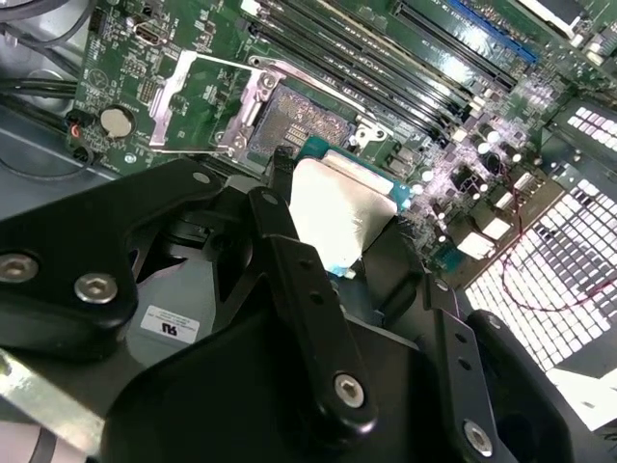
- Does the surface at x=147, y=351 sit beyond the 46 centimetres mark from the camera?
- No
